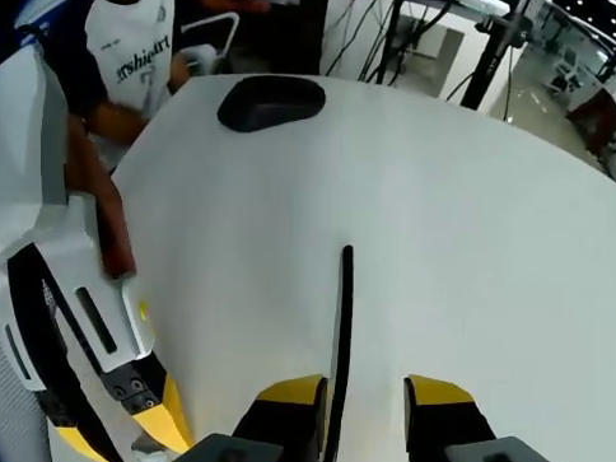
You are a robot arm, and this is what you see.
Operator: What's the range from the camera to the spot at (166, 59)?
A) 498mm
B) 863mm
Robot: A) 498mm
Operator: closer to camera: the spot at (309, 288) or the spot at (285, 205)?
A) the spot at (285, 205)
B) the spot at (309, 288)
Robot: B) the spot at (309, 288)
Operator: From where this photo was taken, how far away is the spot at (371, 43)?
A) 2530mm
B) 1224mm
Robot: B) 1224mm
Operator: What is the true 3D distance from the spot at (166, 59) to the spot at (199, 335)?
A) 667mm
B) 170mm
C) 423mm
D) 268mm
Robot: A) 667mm
Operator: i need the depth for the spot at (199, 335)
A) 308mm
B) 143mm
Robot: B) 143mm
Operator: Which is at a greater distance from the camera, the spot at (159, 306) or the spot at (344, 101)?
A) the spot at (159, 306)
B) the spot at (344, 101)
Robot: B) the spot at (344, 101)
